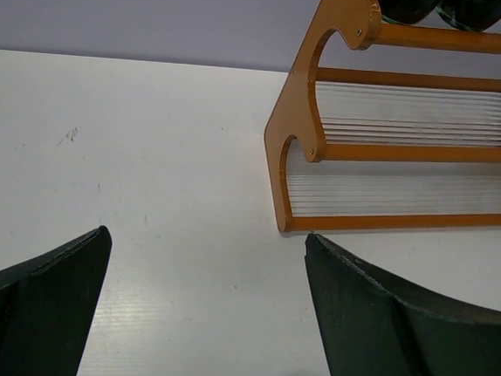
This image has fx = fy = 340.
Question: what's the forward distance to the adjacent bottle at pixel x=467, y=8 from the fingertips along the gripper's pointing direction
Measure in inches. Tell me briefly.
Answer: Close to 10.2 inches.

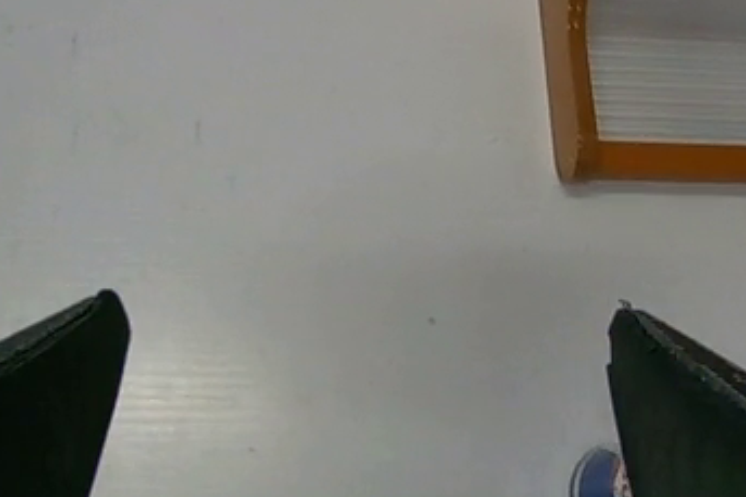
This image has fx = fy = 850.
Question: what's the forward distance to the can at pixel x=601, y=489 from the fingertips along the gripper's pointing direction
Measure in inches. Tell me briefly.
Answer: Close to 2.8 inches.

